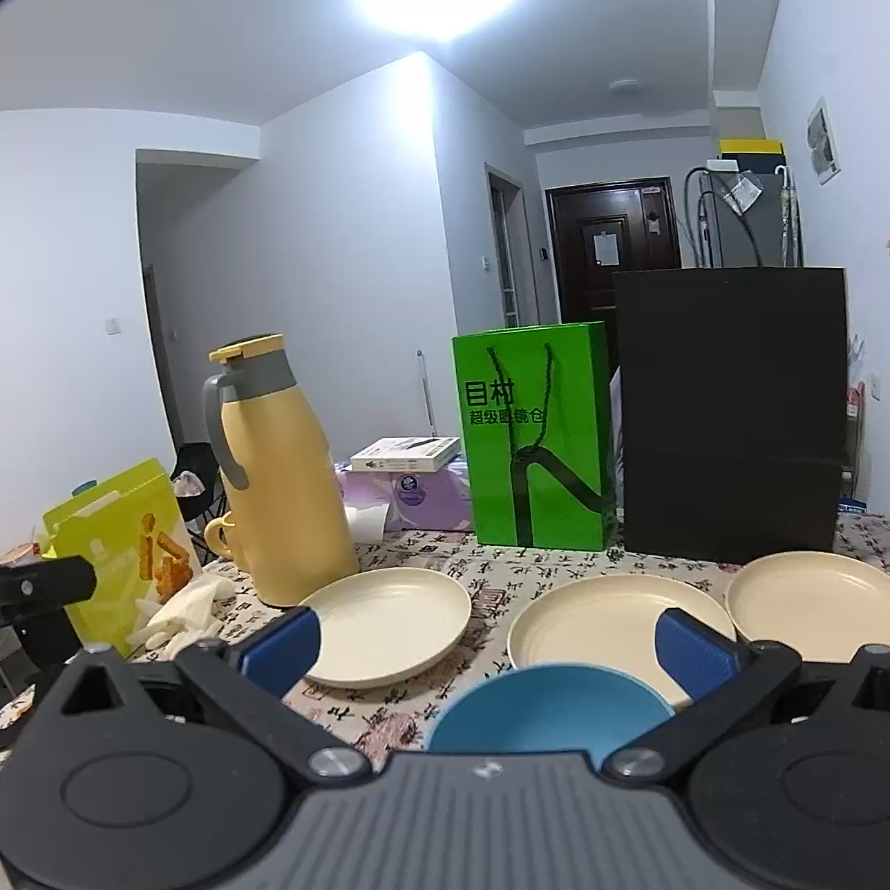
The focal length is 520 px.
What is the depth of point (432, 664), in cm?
45.1
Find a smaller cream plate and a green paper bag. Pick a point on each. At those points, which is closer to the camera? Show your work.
Smaller cream plate: pixel (385, 623), depth ~ 55.3 cm
Green paper bag: pixel (531, 389), depth ~ 61.4 cm
Depths: 55.3 < 61.4
Answer: smaller cream plate
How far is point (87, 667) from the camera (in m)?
0.07
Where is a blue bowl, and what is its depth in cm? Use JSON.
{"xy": [540, 707], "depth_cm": 34.4}
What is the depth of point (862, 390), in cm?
171.2
